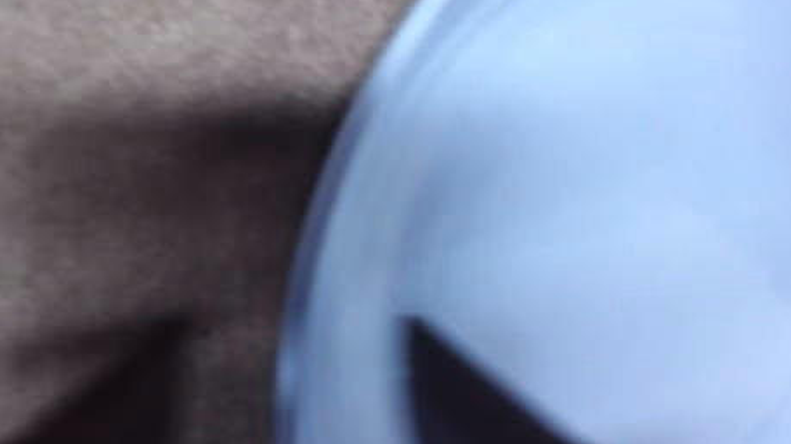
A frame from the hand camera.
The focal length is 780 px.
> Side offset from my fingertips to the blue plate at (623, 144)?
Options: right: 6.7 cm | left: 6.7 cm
right: 6.7 cm
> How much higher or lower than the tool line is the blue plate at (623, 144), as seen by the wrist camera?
up: 1.7 cm
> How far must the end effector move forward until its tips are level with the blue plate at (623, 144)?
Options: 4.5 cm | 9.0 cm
4.5 cm
